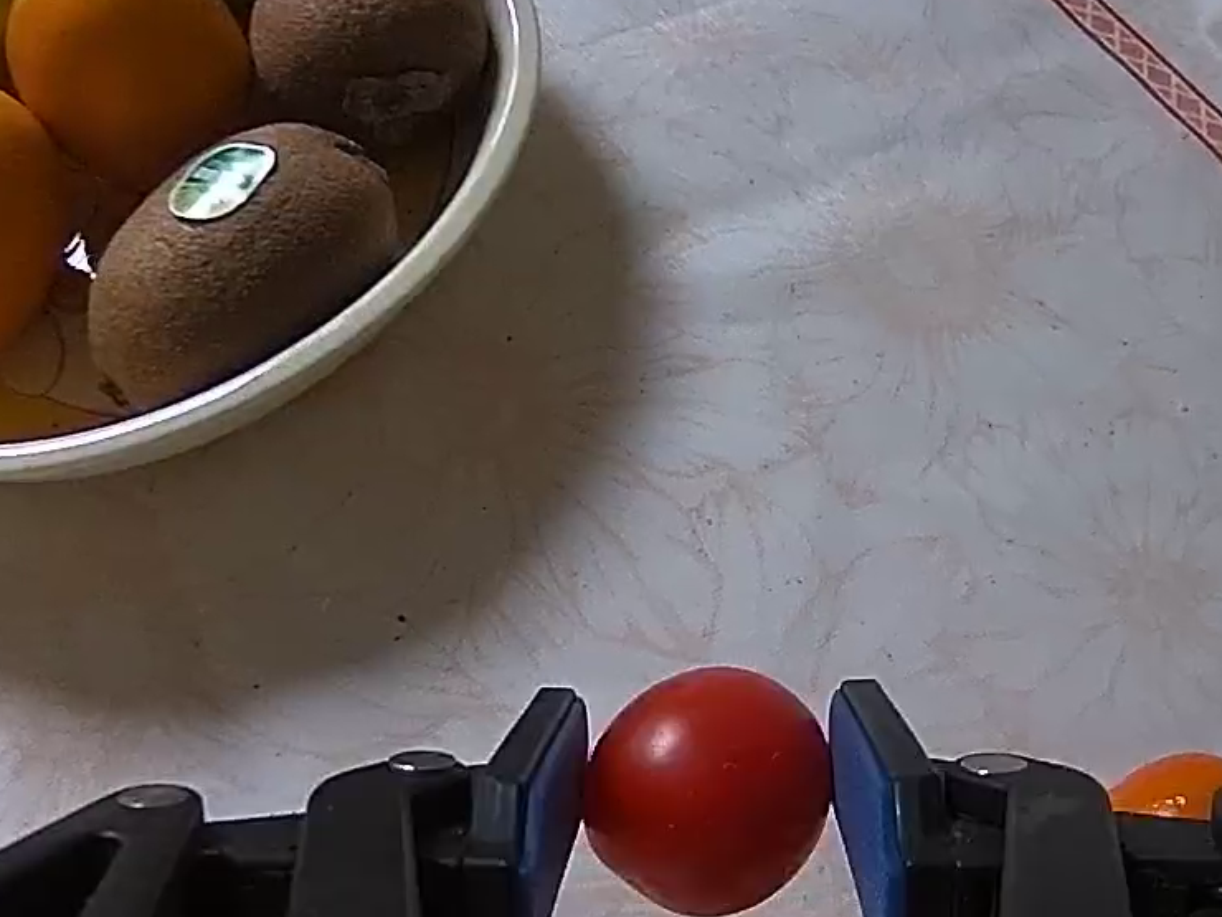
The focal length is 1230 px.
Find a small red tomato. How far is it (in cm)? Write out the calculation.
Position in the image: (707, 787)
Endpoints: (632, 887), (788, 692)
Size in pixels = √((788 - 632)² + (887 - 692)²) = 250 px
True size ≈ 3.1 cm
Depth = focal length · true size / size in pixels = 1230 · 3.1 / 250 = 15.3 cm
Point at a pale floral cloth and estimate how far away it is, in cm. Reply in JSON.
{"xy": [981, 286], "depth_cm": 27.5}
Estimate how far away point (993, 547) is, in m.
0.240
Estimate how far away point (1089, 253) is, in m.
0.285
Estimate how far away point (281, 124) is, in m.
0.246
